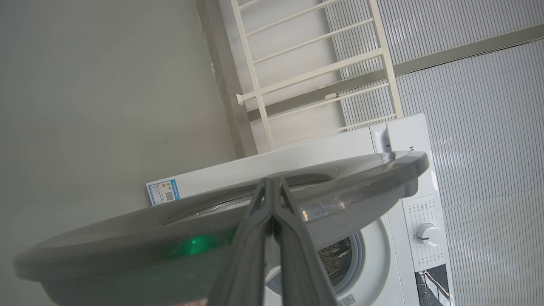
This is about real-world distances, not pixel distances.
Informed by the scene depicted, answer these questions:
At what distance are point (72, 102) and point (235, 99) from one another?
1000 millimetres

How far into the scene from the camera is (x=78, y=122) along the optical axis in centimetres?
58.6

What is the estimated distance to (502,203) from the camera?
50.79 inches

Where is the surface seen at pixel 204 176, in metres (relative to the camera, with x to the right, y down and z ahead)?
(-0.206, 0.033, 0.613)

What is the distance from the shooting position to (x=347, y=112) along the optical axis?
1.408 meters

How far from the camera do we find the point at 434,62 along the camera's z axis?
1251 mm

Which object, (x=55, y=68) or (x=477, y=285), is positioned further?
(x=477, y=285)

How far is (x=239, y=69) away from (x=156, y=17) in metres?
0.601

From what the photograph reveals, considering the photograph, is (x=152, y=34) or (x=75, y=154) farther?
(x=152, y=34)

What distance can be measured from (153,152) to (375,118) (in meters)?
1.301

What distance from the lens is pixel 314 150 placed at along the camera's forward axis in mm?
555

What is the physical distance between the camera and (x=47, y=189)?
0.476m

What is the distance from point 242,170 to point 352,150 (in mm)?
302

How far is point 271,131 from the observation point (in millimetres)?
1539

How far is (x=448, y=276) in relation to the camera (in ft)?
1.790

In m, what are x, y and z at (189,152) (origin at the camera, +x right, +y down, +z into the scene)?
(-0.450, -0.069, 1.099)

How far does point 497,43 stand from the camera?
1.169 meters

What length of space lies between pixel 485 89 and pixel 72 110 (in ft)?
6.661

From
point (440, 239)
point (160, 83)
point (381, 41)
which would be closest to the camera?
point (440, 239)

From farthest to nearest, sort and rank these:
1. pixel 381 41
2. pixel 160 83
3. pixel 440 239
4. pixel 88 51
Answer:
1. pixel 381 41
2. pixel 160 83
3. pixel 88 51
4. pixel 440 239

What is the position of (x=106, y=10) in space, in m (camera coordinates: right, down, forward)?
(-0.664, -0.613, 0.765)

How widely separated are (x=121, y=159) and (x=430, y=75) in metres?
1.703
